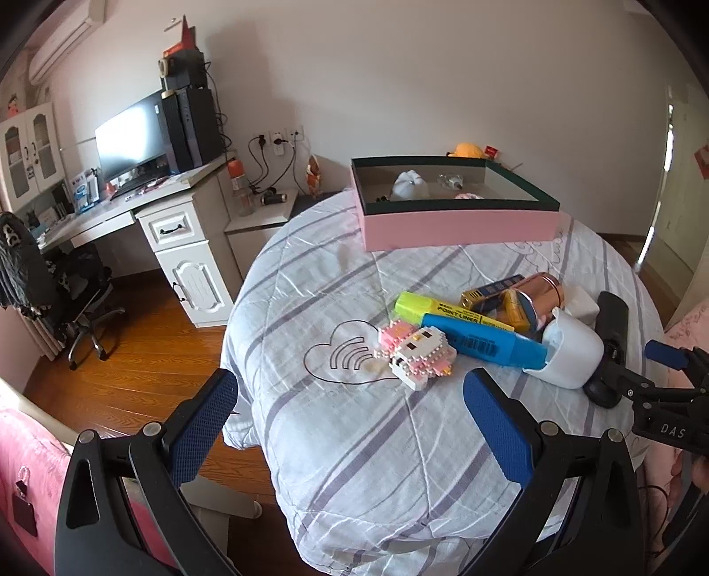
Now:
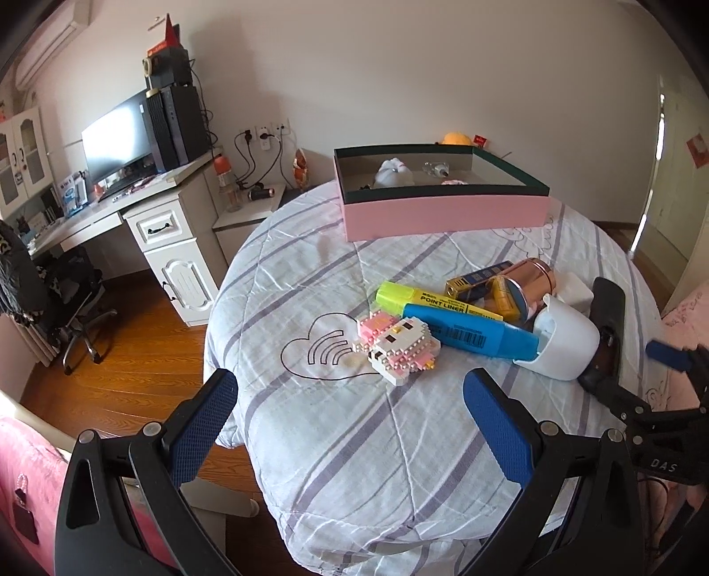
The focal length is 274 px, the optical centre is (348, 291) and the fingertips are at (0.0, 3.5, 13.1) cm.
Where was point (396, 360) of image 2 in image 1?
[416, 367]
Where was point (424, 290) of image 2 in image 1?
[440, 301]
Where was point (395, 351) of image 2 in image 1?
[415, 358]
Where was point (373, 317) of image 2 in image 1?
[393, 325]
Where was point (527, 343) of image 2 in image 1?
[537, 353]
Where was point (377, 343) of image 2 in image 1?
[398, 350]
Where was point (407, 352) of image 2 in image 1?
[426, 359]
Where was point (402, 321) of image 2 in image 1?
[421, 330]
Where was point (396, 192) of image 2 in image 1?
[414, 204]
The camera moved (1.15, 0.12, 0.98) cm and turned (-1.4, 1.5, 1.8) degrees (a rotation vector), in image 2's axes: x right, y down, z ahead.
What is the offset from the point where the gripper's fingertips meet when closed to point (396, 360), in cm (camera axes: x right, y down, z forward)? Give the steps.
Match in image 1: (416, 367)
Lens distortion: too large to triangulate
Depth by eye ≈ 15.5 cm
Right of the camera = (x − centre x) × depth ÷ focal length = (396 − 348) × 15.5 ÷ 274 = 2.7 cm
Down from the camera = (y − centre y) × depth ÷ focal length = (360 − 291) × 15.5 ÷ 274 = 3.9 cm
From the fingertips = (right, down, depth) − fingertips = (2.7, 3.9, 15.5) − (0.0, 3.5, 13.1) = (2.7, 0.4, 2.4) cm
Would closing now pinch that exact spot? no
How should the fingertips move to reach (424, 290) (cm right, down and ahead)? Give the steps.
Match in image 1: (440, 301)
Lens distortion: small
Corrected for the turn = (440, 301) rotated by (1.4, -1.5, -1.8) degrees = (432, 291)
Parallax in x = 432 − 424 = 8 px, too small to triangulate
Depth by eye ≈ 20.8 cm
Right of the camera = (x − centre x) × depth ÷ focal length = (424 − 348) × 20.8 ÷ 274 = 5.8 cm
Down from the camera = (y − centre y) × depth ÷ focal length = (290 − 291) × 20.8 ÷ 274 = -0.1 cm
From the fingertips = (right, down, depth) − fingertips = (5.8, -0.1, 20.8) − (0.0, 3.5, 13.1) = (5.8, -3.6, 7.7) cm
Would closing now pinch that exact spot? no
